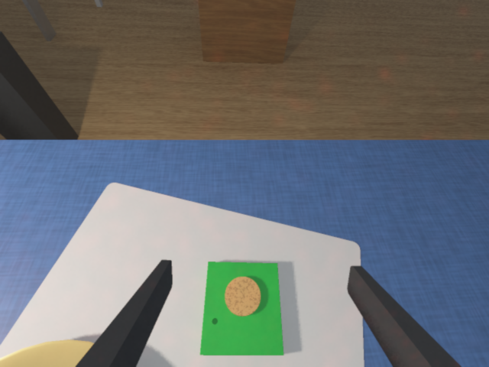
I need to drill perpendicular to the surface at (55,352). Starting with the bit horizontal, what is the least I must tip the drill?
71 degrees.
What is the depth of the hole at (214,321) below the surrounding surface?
7 mm.
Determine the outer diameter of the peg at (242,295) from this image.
43 mm.
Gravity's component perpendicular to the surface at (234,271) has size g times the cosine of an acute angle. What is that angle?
0 degrees.
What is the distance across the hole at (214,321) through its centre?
6 mm.
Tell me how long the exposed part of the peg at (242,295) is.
7 mm.
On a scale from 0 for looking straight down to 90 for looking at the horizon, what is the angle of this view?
33 degrees.
